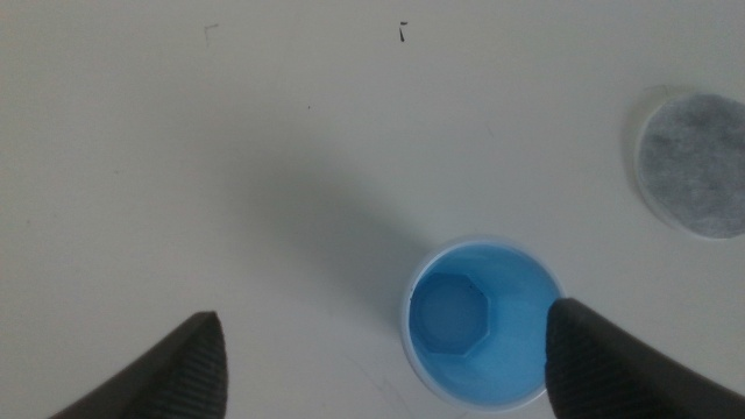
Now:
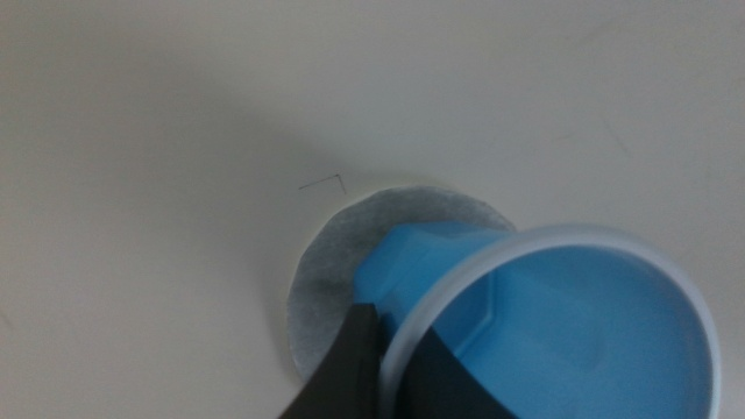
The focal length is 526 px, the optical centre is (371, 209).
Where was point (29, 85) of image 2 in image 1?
[494, 34]
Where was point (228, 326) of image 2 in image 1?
[588, 171]
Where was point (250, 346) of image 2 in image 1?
[600, 184]
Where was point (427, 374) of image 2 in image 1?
on the gripper
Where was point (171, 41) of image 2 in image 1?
[564, 21]
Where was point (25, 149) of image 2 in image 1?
[491, 64]
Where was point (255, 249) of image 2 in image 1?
[603, 133]
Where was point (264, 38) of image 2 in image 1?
[611, 25]
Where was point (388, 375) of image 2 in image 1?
on the gripper
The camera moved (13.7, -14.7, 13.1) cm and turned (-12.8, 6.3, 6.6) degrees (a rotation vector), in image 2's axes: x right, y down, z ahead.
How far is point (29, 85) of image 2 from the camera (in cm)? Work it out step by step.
Same point in image 1: (494, 34)
Lens distortion: small
With the camera's turn undone = (494, 34) rotated by (12.8, -6.3, -6.6) degrees = (414, -116)
Parallax in x = 414 - 29 = 385 px
Pixels from centre = 414 - 371 = 43 px
Depth = (focal length * move right - pixels from centre * move ahead) / parallax = (526 * 13.7 - 43 * 13.1) / 385 = (7206.2 - 563.3) / 385 = 6642.9 / 385 = 17.3 cm
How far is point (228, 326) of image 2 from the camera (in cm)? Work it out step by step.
Same point in image 1: (588, 171)
Lens distortion: small
With the camera's turn undone = (588, 171) rotated by (12.8, -6.3, -6.6) degrees = (519, 31)
Parallax in y = 31 - 326 = -295 px
Pixels from centre = 31 - 209 = -178 px
Depth = (focal length * move down - pixels from centre * move ahead) / parallax = (526 * (-14.7) - (-178) * 13.1) / (-295) = (-7732.2 - (-2331.8)) / (-295) = -5400.4 / (-295) = 18.3 cm
